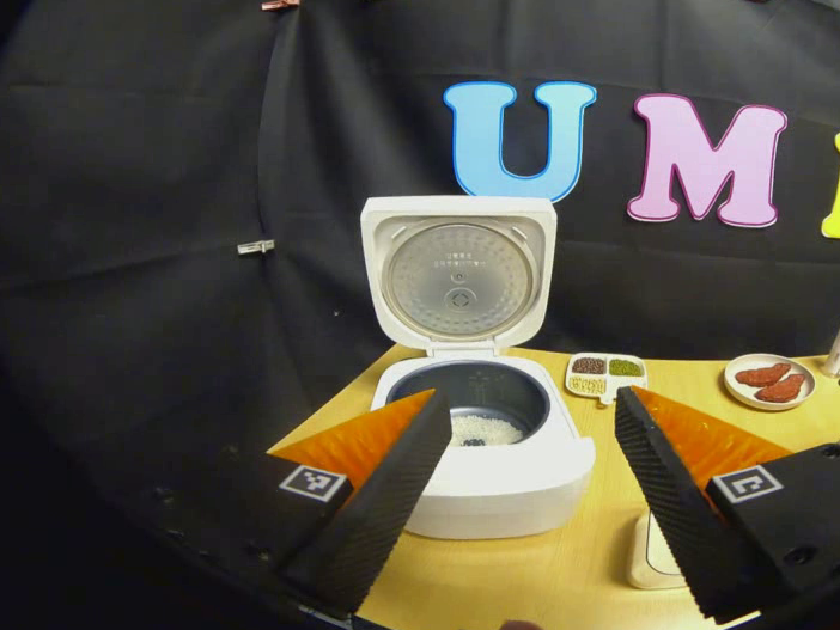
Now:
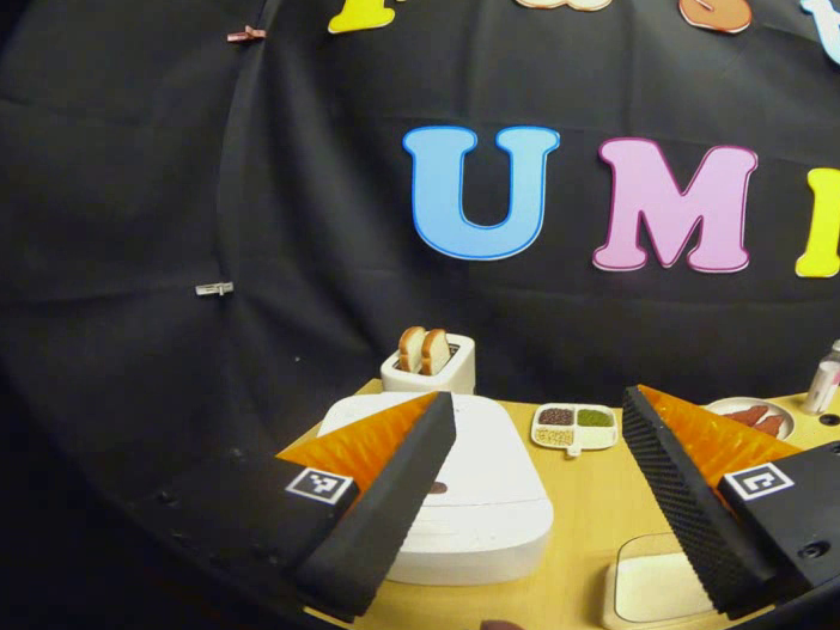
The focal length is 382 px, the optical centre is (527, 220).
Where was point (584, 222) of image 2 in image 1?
[620, 174]
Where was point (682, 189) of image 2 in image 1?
[714, 145]
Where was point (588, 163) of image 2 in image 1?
[624, 117]
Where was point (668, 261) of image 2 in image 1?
[699, 213]
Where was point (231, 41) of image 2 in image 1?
[266, 9]
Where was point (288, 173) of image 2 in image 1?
[329, 132]
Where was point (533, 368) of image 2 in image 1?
[568, 318]
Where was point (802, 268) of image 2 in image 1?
[828, 228]
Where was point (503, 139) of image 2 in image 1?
[541, 93]
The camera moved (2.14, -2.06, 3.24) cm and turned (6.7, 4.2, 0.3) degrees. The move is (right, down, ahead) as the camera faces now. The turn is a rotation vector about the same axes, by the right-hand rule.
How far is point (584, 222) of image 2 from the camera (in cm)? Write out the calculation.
Same point in image 1: (620, 174)
Lens distortion: small
Without the rotation = (620, 174) rotated by (-6.7, -4.2, -0.3) degrees = (590, 219)
Disparity in x = 590 - 584 = 6 px, too small to triangulate
Depth ≈ 75.3 cm
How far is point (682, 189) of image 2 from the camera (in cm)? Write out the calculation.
Same point in image 1: (714, 145)
Lens distortion: too large to triangulate
Depth ≈ 73.8 cm
